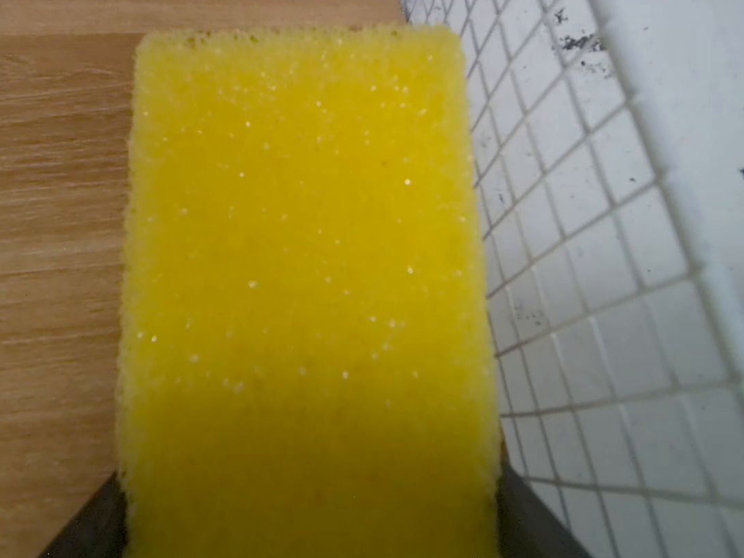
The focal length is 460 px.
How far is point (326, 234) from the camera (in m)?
0.082
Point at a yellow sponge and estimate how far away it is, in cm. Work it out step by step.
Pixel: (310, 433)
Endpoints: (123, 334), (486, 327)
Apparent size = sqrt((486 - 123)^2 + (334 - 327)^2) = 363 px
Real size ≈ 6.3 cm
Distance = focal length * real size / apparent size = 460 * 6.3 / 363 = 8.0 cm
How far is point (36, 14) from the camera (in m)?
0.154
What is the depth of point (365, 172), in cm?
8.4
